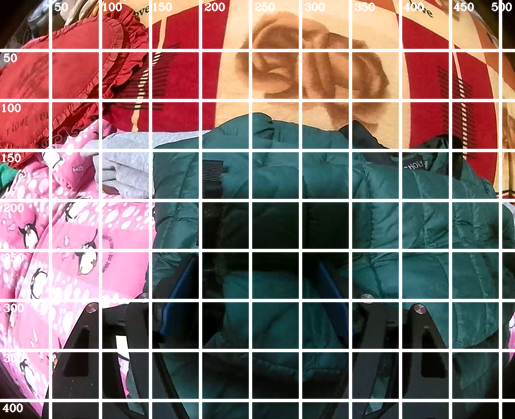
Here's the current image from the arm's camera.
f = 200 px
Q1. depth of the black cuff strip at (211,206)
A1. 0.087 metres

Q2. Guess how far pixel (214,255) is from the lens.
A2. 0.093 metres

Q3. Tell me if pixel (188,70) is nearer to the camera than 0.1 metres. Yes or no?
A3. No

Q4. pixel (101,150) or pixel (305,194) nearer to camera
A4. Pixel (305,194)

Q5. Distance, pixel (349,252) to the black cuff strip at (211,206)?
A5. 0.078 metres

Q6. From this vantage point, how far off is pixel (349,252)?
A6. 0.102 metres

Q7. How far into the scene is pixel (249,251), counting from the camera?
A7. 0.093 metres

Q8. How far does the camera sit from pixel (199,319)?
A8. 0.089 metres

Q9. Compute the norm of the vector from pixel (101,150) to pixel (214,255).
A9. 0.224 metres

